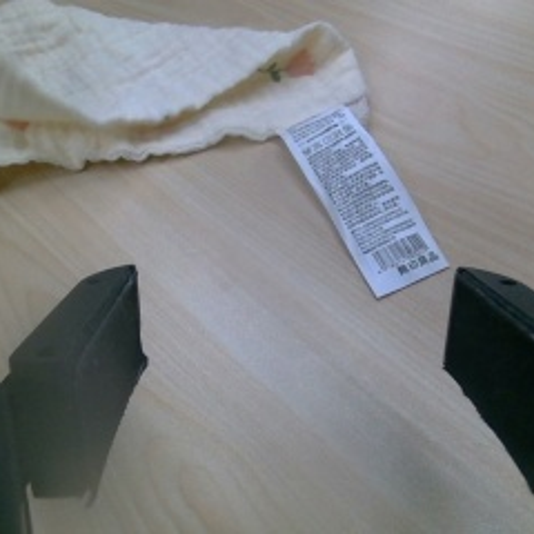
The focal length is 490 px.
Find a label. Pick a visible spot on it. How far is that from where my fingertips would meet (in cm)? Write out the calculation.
Where the fingertips would meet: at (288, 294), depth ~ 11.2 cm
Label: at (363, 201), depth ~ 18.0 cm
Ahead = object depth - fingertip depth = 18.0 - 11.2 = 6.8 cm
Right of the fingertips ~ 3.3 cm
Down from the fingertips ~ -3.1 cm
Straight-line distance = sqrt(ahead**2 + right**2 + down**2) = sqrt(6.8**2 + 3.3**2 + (-3.1)**2) = 8.2 cm
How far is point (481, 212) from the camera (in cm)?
17.4
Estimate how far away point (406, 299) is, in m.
0.160
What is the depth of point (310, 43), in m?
0.232
